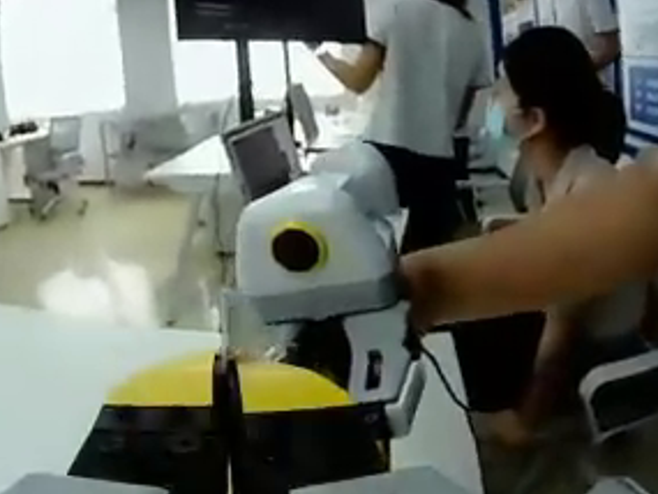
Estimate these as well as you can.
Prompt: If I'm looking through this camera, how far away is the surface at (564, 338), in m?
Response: 0.915 m

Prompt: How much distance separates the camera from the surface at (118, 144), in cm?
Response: 465.5 cm

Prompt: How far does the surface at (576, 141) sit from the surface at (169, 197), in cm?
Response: 430.7 cm

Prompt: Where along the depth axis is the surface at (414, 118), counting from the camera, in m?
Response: 1.587 m

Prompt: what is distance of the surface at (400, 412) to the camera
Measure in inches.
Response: 7.7 in

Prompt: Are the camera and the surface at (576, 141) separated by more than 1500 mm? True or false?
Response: False

